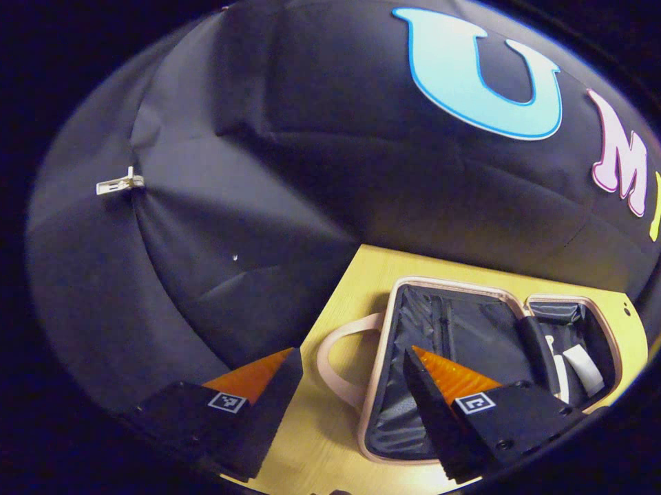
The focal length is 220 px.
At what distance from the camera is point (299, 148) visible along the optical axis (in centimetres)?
34.6

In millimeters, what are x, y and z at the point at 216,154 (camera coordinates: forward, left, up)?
(341, 217, 194)

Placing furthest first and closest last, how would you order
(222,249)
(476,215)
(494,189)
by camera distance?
(222,249)
(476,215)
(494,189)

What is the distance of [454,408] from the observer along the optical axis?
0.059m

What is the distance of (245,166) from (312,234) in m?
0.222

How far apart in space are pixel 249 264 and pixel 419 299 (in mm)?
387

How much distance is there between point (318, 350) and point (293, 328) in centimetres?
20.8

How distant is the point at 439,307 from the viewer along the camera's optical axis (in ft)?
0.955

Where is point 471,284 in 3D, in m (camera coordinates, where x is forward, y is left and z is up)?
(0.320, -0.238, -0.073)

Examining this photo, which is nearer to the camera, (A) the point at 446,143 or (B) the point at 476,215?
(A) the point at 446,143

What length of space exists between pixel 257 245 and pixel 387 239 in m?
0.289

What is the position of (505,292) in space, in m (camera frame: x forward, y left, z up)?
(0.283, -0.289, -0.086)

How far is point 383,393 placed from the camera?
0.166 meters

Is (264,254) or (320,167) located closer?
(320,167)

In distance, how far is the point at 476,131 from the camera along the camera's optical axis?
0.232 m

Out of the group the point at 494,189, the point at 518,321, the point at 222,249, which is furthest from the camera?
the point at 222,249

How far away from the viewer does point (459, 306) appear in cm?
28.9

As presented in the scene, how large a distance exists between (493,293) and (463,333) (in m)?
0.119

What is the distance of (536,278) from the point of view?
1.294ft

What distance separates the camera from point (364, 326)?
0.279 m

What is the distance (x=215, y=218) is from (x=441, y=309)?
43.9 cm

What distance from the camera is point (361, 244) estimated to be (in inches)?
20.86

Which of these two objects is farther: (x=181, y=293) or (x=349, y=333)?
(x=181, y=293)
